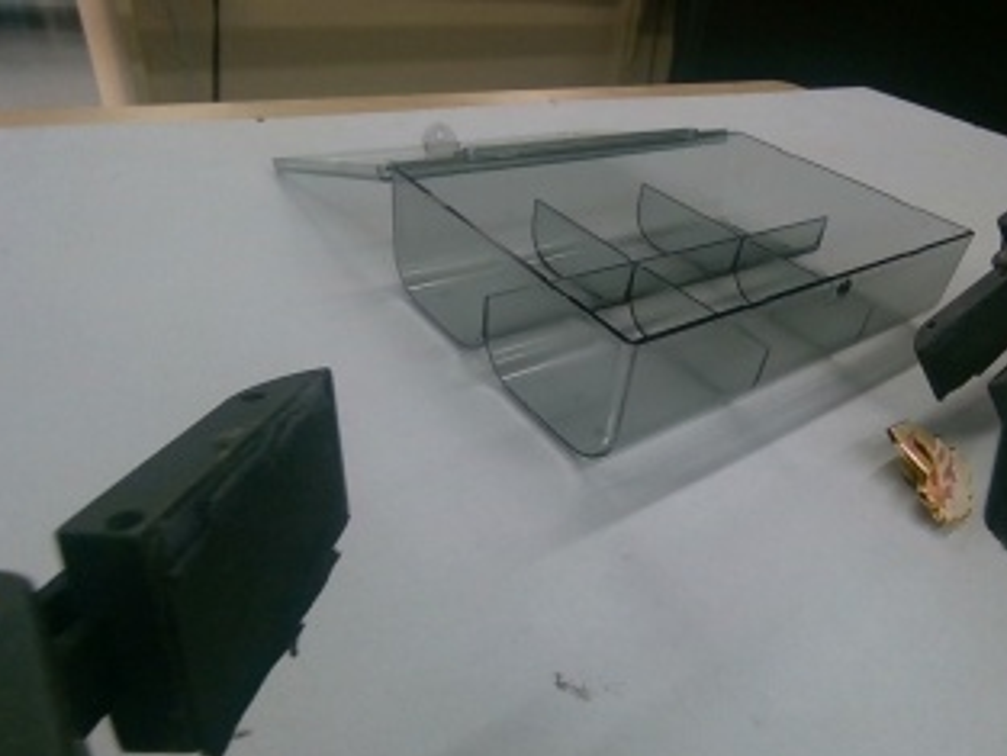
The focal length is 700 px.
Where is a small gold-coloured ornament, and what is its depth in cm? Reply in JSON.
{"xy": [934, 471], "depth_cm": 20.3}
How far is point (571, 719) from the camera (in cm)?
13.5
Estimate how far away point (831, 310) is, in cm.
22.4
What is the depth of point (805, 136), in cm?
53.8
